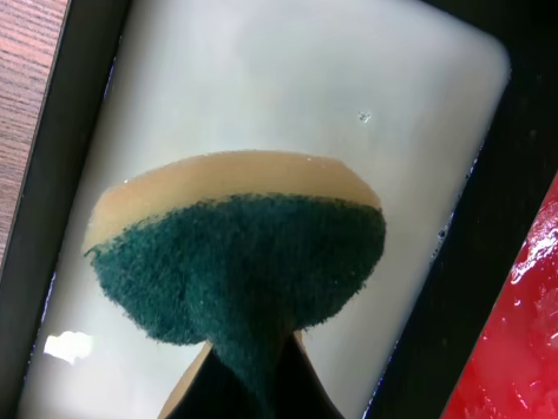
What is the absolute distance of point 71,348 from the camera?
173mm

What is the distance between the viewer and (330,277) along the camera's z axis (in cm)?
7.8

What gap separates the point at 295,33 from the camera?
0.165 meters

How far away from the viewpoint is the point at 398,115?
0.591ft

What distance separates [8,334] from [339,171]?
0.153 m

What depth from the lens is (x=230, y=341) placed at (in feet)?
0.237

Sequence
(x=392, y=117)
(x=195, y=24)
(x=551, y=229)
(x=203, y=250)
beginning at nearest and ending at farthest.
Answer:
1. (x=203, y=250)
2. (x=195, y=24)
3. (x=392, y=117)
4. (x=551, y=229)

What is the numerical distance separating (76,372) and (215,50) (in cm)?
16.1

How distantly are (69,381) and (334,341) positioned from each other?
131mm

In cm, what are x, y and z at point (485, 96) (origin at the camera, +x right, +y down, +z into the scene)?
(9.7, -5.4, 18.5)

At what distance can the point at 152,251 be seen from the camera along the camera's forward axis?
0.231 ft

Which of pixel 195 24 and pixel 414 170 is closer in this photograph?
pixel 195 24

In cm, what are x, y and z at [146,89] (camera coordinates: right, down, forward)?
(-5.6, -5.1, 15.8)

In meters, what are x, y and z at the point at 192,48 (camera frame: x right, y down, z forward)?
(-0.036, -0.067, 0.158)

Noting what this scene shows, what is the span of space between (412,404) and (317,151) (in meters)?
0.127

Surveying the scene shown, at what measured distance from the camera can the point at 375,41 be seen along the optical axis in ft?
0.563

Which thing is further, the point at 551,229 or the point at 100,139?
the point at 551,229

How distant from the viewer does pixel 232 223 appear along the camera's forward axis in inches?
2.78

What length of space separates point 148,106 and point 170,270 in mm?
110

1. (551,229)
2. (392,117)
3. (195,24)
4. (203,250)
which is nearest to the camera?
(203,250)

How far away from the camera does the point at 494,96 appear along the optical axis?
0.186 metres

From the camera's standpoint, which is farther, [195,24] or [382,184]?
[382,184]
